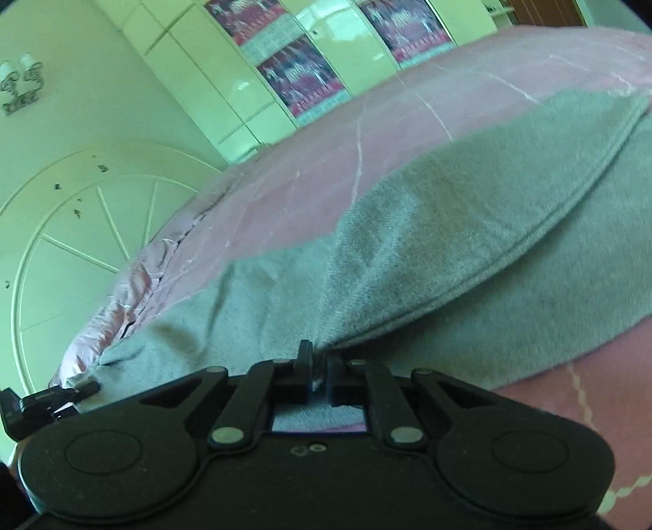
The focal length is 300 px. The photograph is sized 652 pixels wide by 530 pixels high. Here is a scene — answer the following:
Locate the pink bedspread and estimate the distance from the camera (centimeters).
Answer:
[310,179], 57.2 centimeters

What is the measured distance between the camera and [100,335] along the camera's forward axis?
0.62 metres

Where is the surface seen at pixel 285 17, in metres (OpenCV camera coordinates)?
(-0.213, -1.562, 1.325)

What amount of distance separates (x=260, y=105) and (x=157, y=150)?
2.411 feet

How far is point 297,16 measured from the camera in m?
1.31

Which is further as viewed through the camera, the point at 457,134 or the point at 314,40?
the point at 314,40

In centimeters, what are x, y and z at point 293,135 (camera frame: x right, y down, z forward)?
(-12.2, -64.8, 127.8)

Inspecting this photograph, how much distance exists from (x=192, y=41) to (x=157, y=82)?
0.39 meters

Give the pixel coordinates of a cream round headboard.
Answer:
[82, 220]

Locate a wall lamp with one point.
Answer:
[18, 86]

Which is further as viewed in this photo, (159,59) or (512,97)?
(159,59)

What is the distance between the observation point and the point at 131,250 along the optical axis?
115.3cm

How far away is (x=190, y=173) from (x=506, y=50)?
65.68 inches

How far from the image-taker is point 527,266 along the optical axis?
0.14 m

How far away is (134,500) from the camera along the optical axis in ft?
0.11

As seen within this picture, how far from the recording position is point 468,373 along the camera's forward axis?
0.418 feet

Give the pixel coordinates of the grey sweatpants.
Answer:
(448, 228)

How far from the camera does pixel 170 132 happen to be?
5.235 feet

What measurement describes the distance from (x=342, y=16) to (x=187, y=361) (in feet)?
6.32

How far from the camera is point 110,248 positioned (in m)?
1.06
